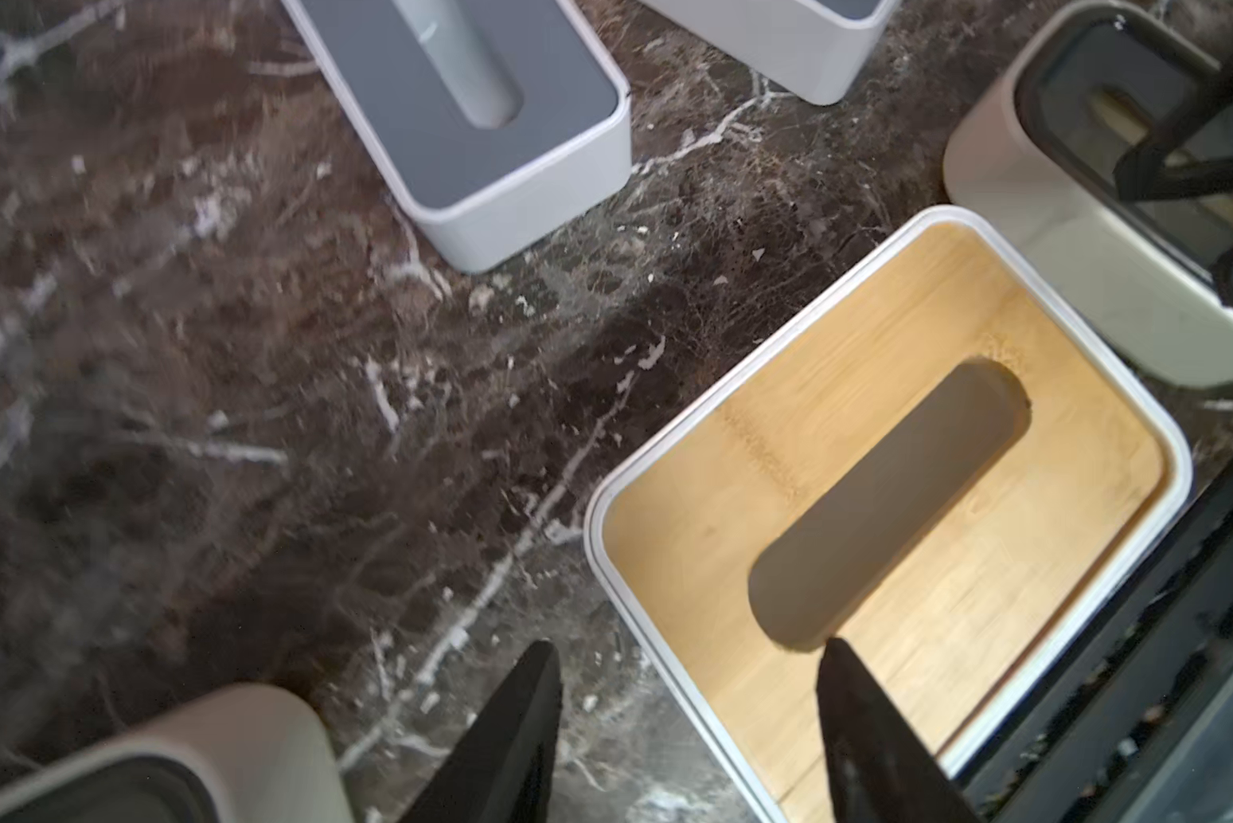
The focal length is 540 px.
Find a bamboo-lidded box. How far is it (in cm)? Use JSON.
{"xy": [920, 482], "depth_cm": 17.4}
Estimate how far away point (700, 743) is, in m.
0.255
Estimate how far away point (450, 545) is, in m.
0.270
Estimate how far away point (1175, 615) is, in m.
0.283
